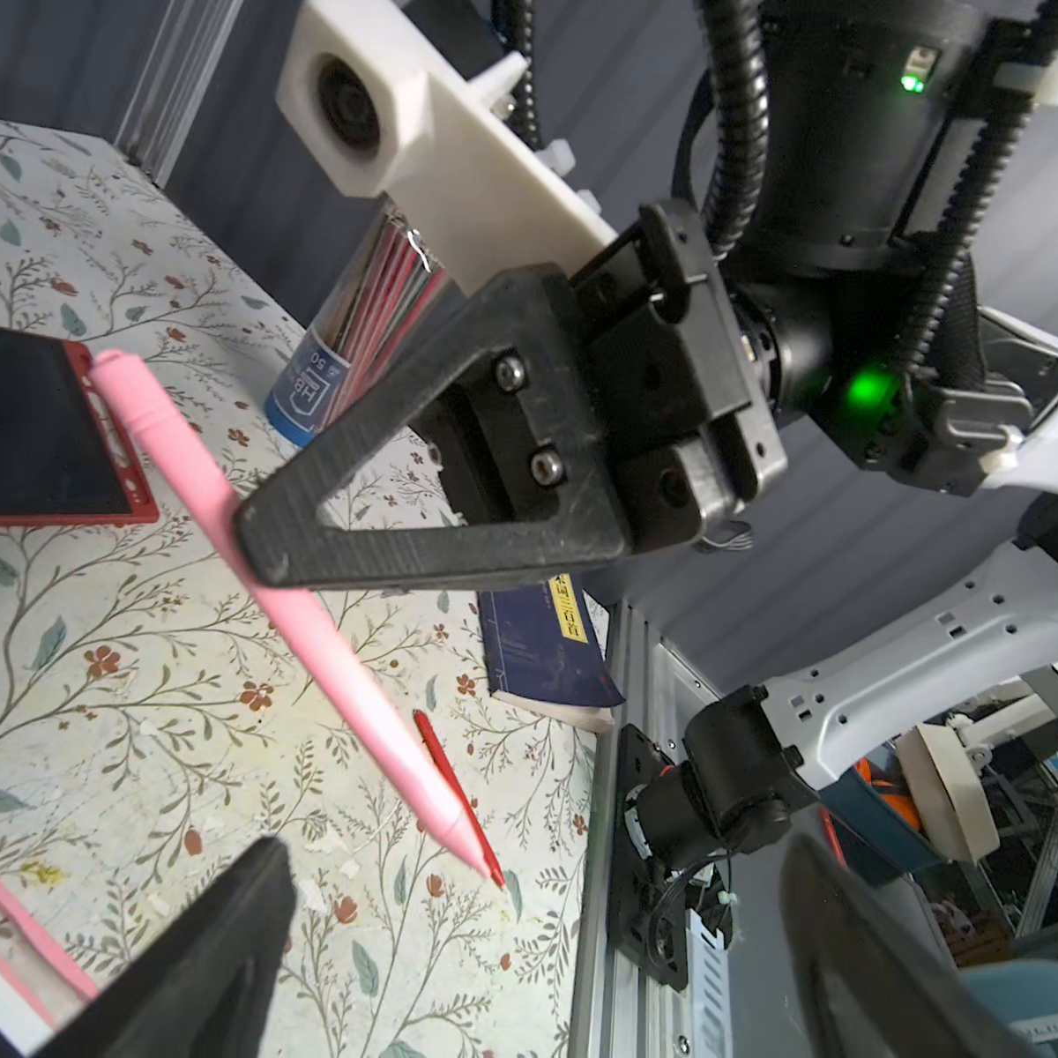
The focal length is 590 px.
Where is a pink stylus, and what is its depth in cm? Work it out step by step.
Location: (123, 380)
Edges: (103, 353), (489, 874)
Apparent size = √((489 - 103)² + (874 - 353)²) = 648 px
Physical size ≈ 12.0 cm
Distance = focal length × physical size / apparent size = 590 × 12.0 / 648 = 10.9 cm
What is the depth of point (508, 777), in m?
0.425
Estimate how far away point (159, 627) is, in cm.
31.7
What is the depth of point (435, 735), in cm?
39.7
